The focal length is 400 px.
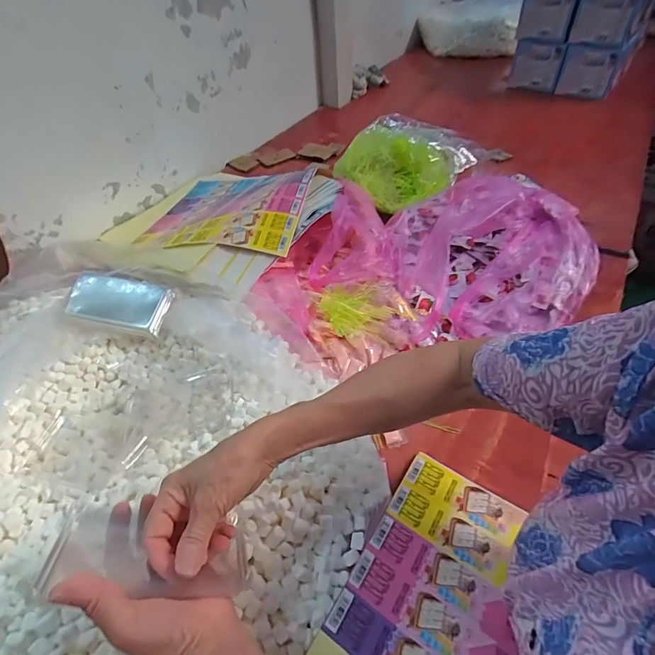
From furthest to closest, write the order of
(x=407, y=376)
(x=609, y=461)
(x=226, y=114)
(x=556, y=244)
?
(x=226, y=114)
(x=556, y=244)
(x=407, y=376)
(x=609, y=461)

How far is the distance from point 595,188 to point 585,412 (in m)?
0.818

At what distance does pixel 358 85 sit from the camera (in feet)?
4.761

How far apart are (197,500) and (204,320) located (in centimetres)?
30.3

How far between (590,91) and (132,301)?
148.2 centimetres

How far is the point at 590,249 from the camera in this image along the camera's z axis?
0.612 meters

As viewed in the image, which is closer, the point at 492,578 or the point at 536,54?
the point at 492,578

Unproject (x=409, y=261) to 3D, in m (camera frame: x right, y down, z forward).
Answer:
(0.135, -0.109, 0.656)

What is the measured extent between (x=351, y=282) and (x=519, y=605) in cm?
43.3

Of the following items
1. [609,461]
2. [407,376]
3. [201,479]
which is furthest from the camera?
[407,376]

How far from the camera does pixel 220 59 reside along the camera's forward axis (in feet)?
3.123

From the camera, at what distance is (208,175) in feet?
3.337

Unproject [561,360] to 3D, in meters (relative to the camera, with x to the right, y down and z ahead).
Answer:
(0.163, 0.023, 0.277)

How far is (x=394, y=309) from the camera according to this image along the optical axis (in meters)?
0.596

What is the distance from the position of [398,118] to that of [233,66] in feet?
1.615

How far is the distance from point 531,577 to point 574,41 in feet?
4.905

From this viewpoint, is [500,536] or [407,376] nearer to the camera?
[407,376]

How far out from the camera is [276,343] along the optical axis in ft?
1.796

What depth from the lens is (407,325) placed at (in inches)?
23.17

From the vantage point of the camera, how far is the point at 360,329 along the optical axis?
0.559m

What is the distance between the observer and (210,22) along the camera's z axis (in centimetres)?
90.0

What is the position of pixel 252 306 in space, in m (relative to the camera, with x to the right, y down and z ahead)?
(-0.107, -0.030, 0.565)

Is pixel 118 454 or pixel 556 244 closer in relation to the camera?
pixel 118 454
